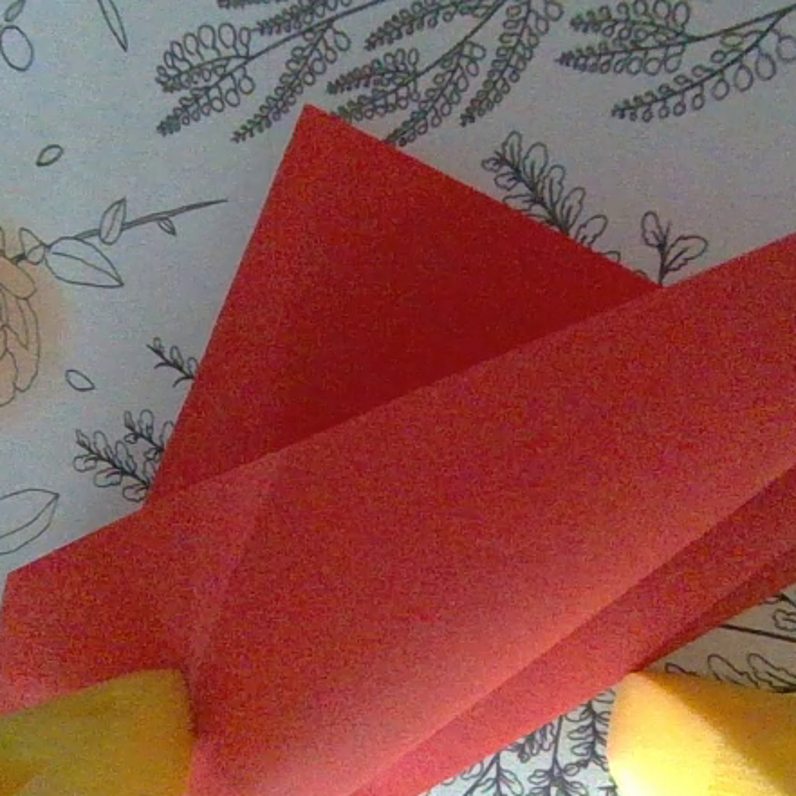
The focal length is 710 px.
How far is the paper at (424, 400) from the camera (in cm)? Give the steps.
Physical size ≈ 7.6 cm
Edge pixels: (285, 155), (591, 691)
Apparent size = √((591 − 285)² + (691 − 155)²) = 617 px
Distance from the camera = focal length × physical size / apparent size = 710 × 7.6 / 617 = 8.7 cm
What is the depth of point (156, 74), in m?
0.086
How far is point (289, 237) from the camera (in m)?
0.086
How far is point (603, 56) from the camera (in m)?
0.074
